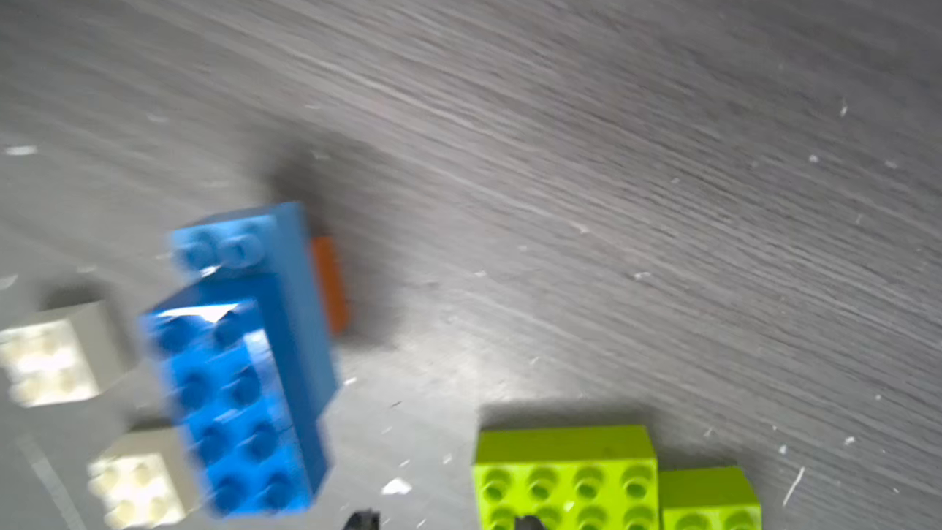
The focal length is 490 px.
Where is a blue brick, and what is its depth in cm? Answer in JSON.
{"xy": [219, 332], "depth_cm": 12.8}
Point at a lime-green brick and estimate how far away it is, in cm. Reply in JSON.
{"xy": [712, 515], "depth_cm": 16.7}
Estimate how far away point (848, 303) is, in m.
0.159
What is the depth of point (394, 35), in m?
0.156
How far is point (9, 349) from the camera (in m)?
0.188
